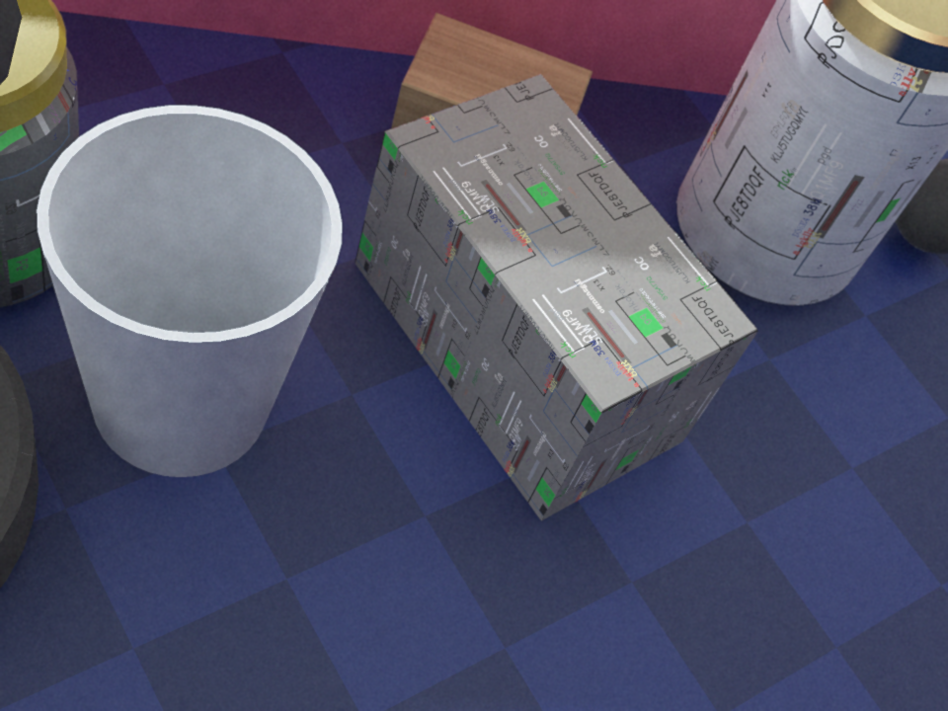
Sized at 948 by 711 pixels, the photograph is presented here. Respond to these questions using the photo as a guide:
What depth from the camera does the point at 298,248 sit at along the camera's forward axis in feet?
1.416

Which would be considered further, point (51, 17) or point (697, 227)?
point (697, 227)

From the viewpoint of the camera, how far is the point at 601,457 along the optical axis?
1.511ft

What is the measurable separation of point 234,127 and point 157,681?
0.171 m

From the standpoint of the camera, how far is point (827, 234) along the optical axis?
0.513 m

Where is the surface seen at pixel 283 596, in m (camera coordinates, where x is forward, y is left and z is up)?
(0.446, 0.062, -0.078)

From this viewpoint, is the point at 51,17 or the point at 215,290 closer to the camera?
the point at 51,17

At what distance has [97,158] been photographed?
408 mm

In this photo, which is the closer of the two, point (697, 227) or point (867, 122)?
point (867, 122)

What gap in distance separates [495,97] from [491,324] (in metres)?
0.085

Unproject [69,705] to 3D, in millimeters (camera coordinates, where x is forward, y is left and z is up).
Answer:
(413, 121, -105)

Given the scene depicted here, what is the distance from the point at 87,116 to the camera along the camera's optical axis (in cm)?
53.6

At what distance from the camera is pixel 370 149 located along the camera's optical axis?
0.557 m

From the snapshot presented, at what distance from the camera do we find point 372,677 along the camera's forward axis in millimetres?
437

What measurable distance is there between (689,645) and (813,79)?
19.6cm

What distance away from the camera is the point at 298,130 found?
1.820 feet

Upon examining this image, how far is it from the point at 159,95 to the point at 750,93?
23.2cm
